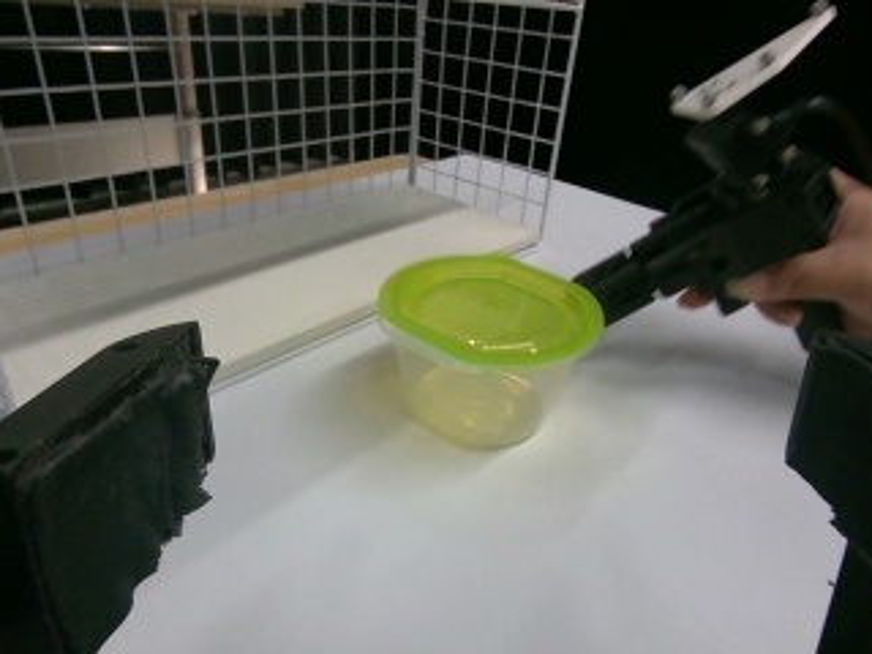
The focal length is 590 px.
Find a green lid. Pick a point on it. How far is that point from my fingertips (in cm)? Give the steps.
Where the fingertips would meet: at (494, 366), depth ≈ 11.4 cm
Green lid: at (486, 306), depth ≈ 30.5 cm
Ahead = object depth - fingertip depth = 30.5 - 11.4 = 19.1 cm
Right of the fingertips ≈ 1.2 cm
Down from the fingertips ≈ -1.8 cm
Straight-line distance = √(ahead² + right² + down²) = √(19.1² + 1.2² + (-1.8)²) = 19.2 cm
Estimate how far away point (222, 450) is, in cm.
26.8
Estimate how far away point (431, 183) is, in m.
0.636
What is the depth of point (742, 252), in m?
0.291
